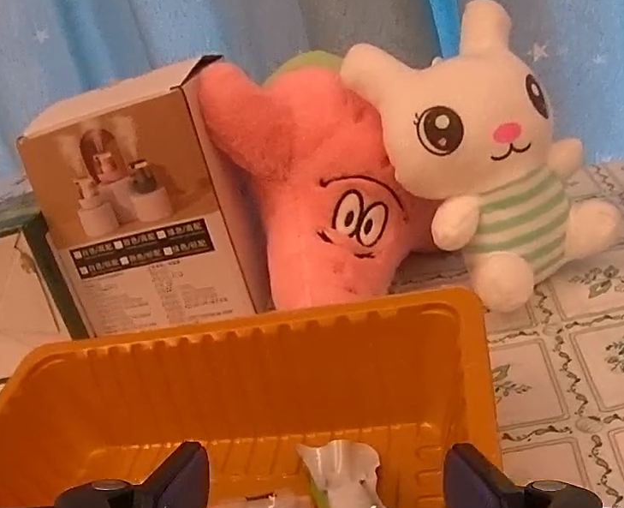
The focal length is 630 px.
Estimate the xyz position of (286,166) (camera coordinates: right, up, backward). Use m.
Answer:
(-0.017, 0.059, -0.432)

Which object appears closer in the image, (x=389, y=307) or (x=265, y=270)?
(x=389, y=307)

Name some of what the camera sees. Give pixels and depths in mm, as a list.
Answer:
- tray [243, 388]: 343 mm

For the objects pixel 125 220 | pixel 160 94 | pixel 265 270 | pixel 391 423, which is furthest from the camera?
pixel 265 270

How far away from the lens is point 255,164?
432 mm

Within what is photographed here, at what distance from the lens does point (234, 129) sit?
0.420 meters

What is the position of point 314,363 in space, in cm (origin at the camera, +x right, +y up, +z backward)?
(0.1, -5.7, -33.0)

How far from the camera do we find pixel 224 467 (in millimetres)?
337

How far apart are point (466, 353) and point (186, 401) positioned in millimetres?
166

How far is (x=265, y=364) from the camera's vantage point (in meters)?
0.336

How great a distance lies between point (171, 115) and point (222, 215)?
7.8 cm

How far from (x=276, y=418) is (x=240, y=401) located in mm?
22

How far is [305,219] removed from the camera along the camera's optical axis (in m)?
0.425

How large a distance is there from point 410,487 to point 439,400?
4.8 cm

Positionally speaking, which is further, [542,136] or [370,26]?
[370,26]

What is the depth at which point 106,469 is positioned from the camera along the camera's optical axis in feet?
1.175

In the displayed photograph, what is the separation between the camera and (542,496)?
0.088 m

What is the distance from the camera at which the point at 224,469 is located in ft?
1.099
